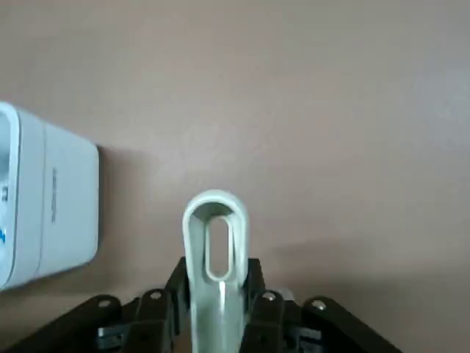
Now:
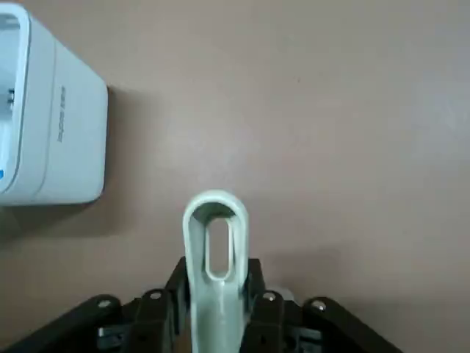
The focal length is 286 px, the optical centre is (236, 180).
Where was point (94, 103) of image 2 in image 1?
[85, 170]
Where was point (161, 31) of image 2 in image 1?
[147, 90]
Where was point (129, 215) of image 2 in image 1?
[124, 272]
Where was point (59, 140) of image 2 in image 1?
[53, 221]
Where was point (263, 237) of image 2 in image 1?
hidden
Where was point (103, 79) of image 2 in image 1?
[93, 142]
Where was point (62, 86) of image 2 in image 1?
[53, 168]
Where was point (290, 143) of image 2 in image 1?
[273, 202]
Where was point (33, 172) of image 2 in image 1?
[29, 259]
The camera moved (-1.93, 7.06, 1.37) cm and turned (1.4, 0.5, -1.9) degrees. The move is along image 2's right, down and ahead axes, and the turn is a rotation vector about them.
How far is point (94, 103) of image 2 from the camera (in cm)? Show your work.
Same point in image 1: (85, 170)
Lens distortion: small
Without the rotation = (85, 170) rotated by (-1.4, -0.5, 1.9) degrees = (82, 172)
Parallax in y = 172 − 103 = 69 px
Pixels from centre = 172 − 180 = -8 px
Depth = (focal length × move down − pixels from centre × move ahead) ÷ parallax = (286 × 7.06 − (-8) × 1.37) ÷ 69 = (2019.16 − (-10.96)) ÷ 69 = 2030.12 ÷ 69 = 29.4 cm
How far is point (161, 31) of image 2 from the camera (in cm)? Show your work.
Same point in image 1: (147, 90)
Lens distortion: small
Without the rotation = (147, 90) rotated by (-1.4, -0.5, 1.9) degrees = (148, 94)
Parallax in y = 94 − 31 = 63 px
Pixels from centre = 94 − 180 = -86 px
Depth = (focal length × move down − pixels from centre × move ahead) ÷ parallax = (286 × 7.06 − (-86) × 1.37) ÷ 63 = (2019.16 − (-117.82)) ÷ 63 = 2136.98 ÷ 63 = 33.9 cm
